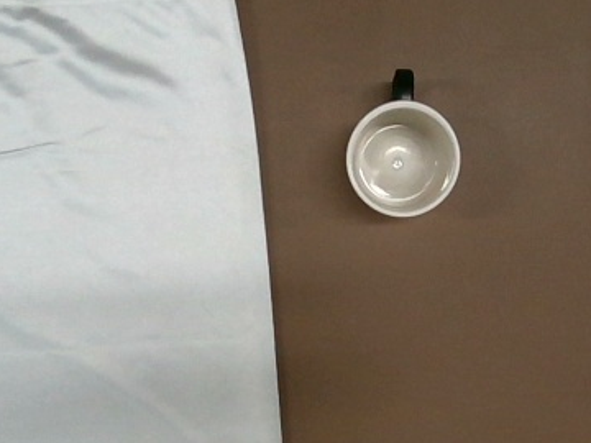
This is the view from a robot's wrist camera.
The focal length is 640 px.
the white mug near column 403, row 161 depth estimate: 0.60m
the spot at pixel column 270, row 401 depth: 0.63m
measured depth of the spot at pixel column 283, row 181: 0.62m
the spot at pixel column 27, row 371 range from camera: 0.66m
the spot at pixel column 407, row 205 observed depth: 0.59m
